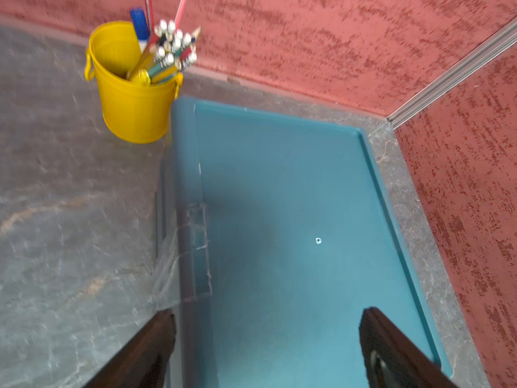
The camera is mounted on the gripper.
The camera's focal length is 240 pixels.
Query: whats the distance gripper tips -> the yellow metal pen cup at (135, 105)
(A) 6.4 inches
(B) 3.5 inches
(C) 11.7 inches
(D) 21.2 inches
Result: (C) 11.7 inches
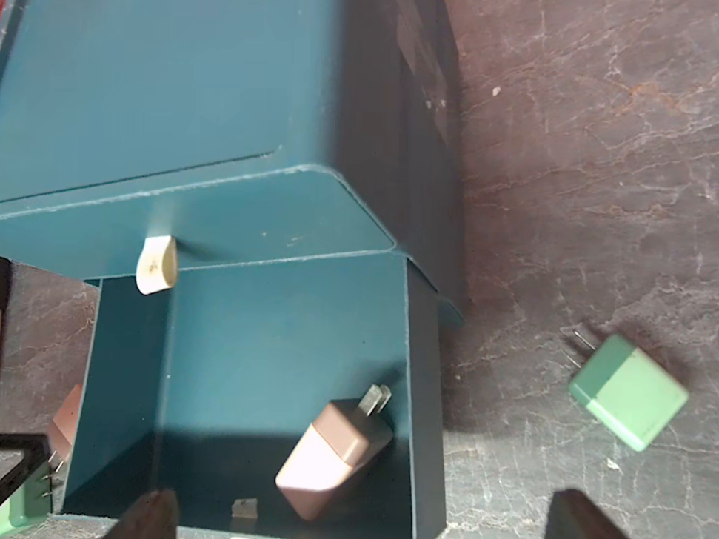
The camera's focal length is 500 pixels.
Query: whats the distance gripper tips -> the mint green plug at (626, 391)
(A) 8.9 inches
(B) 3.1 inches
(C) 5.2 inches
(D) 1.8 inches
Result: (A) 8.9 inches
